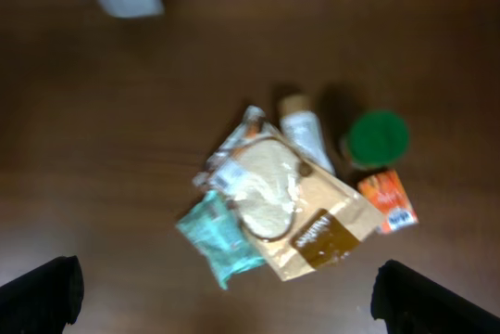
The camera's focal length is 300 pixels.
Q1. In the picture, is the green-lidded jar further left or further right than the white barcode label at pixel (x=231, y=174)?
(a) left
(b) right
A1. b

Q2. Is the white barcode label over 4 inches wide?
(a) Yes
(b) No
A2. b

